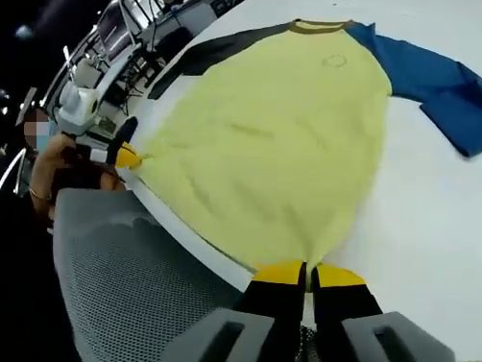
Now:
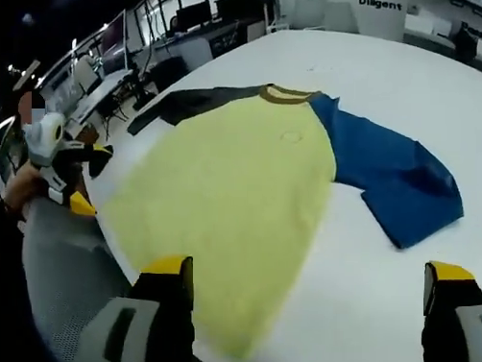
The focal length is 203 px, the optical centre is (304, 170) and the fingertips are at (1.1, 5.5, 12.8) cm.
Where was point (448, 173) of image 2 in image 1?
out of view
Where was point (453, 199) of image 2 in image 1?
out of view
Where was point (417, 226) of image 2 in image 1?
[479, 136]
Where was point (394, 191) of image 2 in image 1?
[450, 104]
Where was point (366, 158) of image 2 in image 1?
[416, 75]
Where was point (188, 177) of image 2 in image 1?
[231, 114]
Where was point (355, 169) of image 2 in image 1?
[409, 84]
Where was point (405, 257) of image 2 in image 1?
[474, 164]
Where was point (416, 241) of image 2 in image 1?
[480, 150]
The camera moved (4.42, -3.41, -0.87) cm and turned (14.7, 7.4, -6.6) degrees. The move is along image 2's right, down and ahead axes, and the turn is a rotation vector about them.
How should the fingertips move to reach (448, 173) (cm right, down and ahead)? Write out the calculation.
Same point in image 1: out of view, so can't triangulate
Depth by eye ≈ 22.2 cm
Right of the camera ≈ 19.3 cm
Down from the camera ≈ 0.4 cm
From the fingertips = (right, down, depth) − fingertips = (19.3, 0.4, 22.2) − (1.1, 5.5, 12.8) = (18.2, -5.1, 9.4) cm
Would the fingertips close on that exact spot? no
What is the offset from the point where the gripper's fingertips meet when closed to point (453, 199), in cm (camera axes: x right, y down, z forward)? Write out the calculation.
Same point in image 1: out of view, so can't triangulate
Depth by eye ≈ 20.8 cm
Right of the camera ≈ 19.2 cm
Down from the camera ≈ 3.7 cm
From the fingertips = (right, down, depth) − fingertips = (19.2, 3.7, 20.8) − (1.1, 5.5, 12.8) = (18.1, -1.8, 8.0) cm
Would the fingertips close on that exact spot? no
